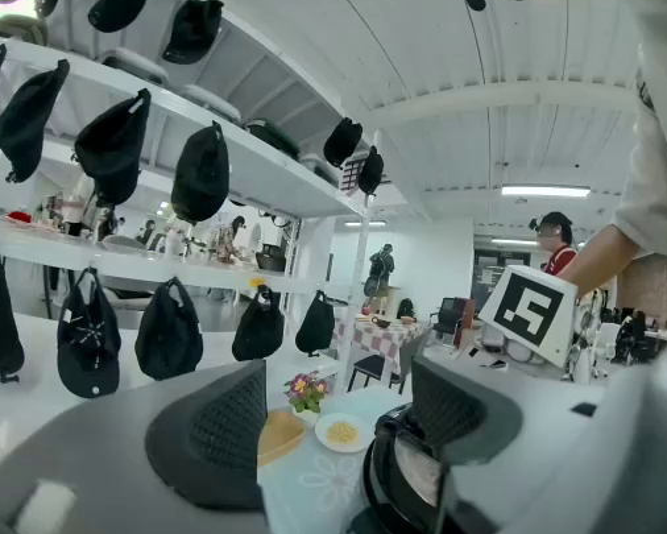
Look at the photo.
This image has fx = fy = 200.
1. Does the surface at x=411, y=241 or the surface at x=343, y=336 sit farther from the camera? Answer in a sentence.
The surface at x=411, y=241 is further away.
2. Does the surface at x=413, y=211 or the surface at x=510, y=361 sit farther from the camera? Answer in a sentence.
The surface at x=413, y=211 is further away.
3. Does the surface at x=364, y=227 or the surface at x=313, y=241 sit farther from the camera? Answer in a sentence.
The surface at x=313, y=241 is further away.
4. Tell me how far into the scene the surface at x=407, y=253 sits, measured from the camera. A rough figure will do. Answer in a sentence.
The surface at x=407, y=253 sits about 4.5 m away.
